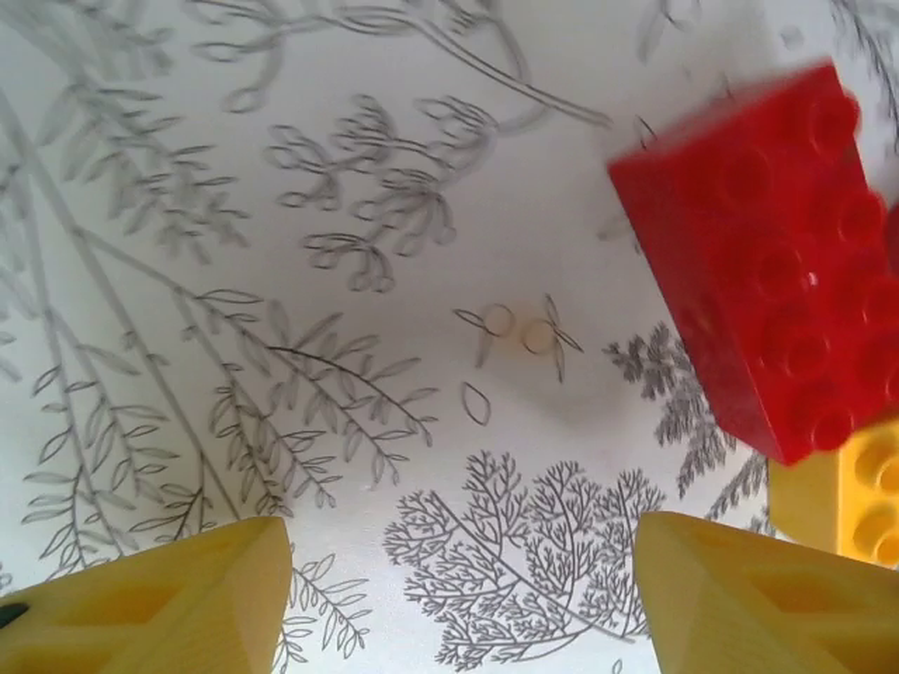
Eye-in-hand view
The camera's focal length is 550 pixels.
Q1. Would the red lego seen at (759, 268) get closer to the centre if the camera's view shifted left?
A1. No.

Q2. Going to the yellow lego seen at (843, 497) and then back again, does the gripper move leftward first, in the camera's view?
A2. No.

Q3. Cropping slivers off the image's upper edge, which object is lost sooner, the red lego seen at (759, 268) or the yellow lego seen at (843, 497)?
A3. The red lego.

